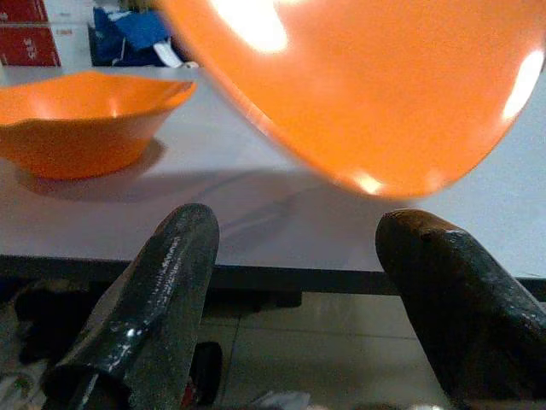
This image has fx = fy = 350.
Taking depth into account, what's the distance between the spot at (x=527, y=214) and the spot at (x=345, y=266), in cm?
about 13.6 centimetres
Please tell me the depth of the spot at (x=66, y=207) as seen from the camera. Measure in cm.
about 22.6 centimetres
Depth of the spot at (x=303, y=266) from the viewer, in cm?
about 17.5 centimetres
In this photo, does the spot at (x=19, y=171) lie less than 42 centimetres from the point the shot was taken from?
yes
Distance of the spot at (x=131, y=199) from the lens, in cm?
about 23.6 centimetres
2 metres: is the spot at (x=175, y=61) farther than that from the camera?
no
